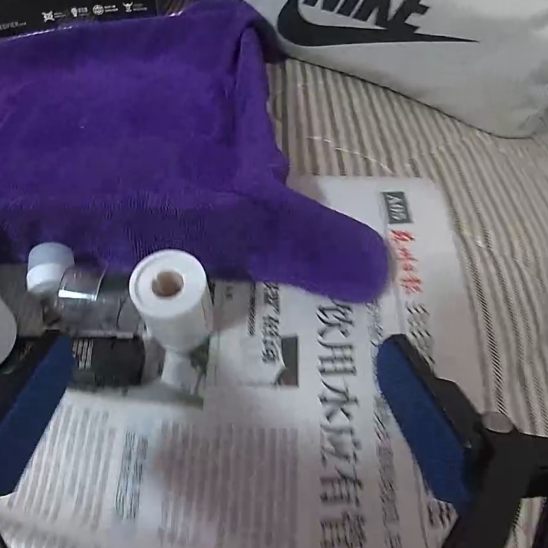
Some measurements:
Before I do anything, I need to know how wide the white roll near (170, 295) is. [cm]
Approximately 2.7 centimetres.
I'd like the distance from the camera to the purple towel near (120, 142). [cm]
Approximately 23.7 centimetres.
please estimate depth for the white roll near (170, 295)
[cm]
Approximately 15.1 centimetres.
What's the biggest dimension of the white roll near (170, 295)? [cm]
Approximately 4.0 centimetres.
